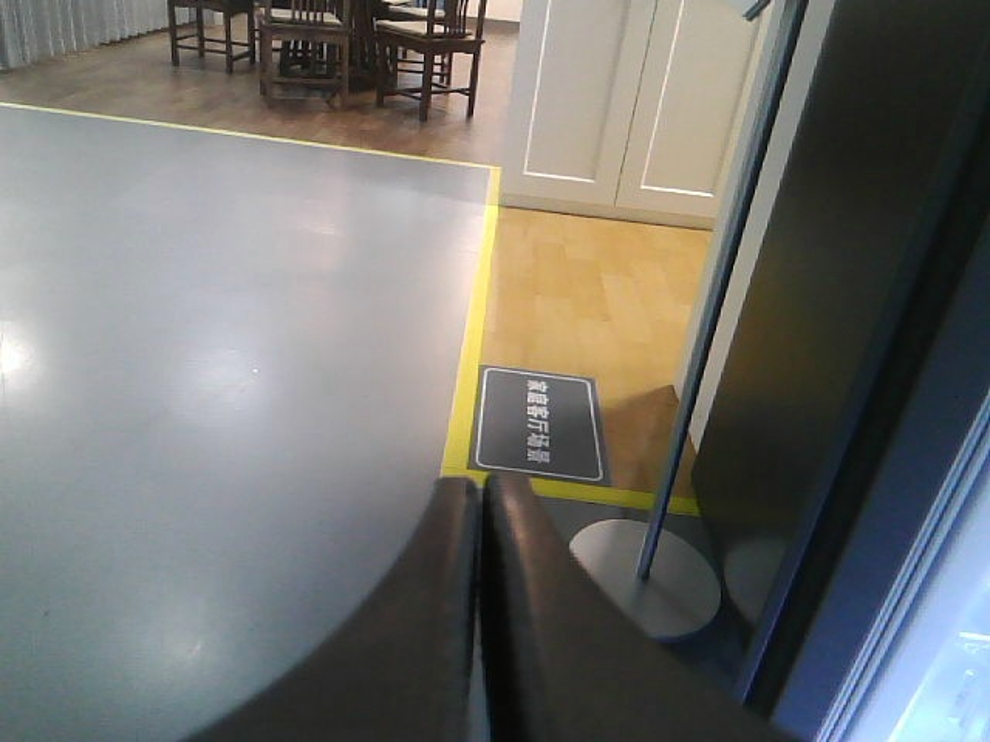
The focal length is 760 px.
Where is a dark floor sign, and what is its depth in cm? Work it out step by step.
Position in the image: (537, 421)
Opposite edges: (475, 416), (600, 432)
Size in the image = √((600 - 475)² + (432 - 416)²) = 126 px
Actual size ≈ 29.2 cm
Distance from the camera = focal length · actual size / size in the image = 760 · 29.2 / 126 = 176.1 cm
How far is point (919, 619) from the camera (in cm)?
49.6
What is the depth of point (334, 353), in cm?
199.6
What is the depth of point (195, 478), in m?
1.508
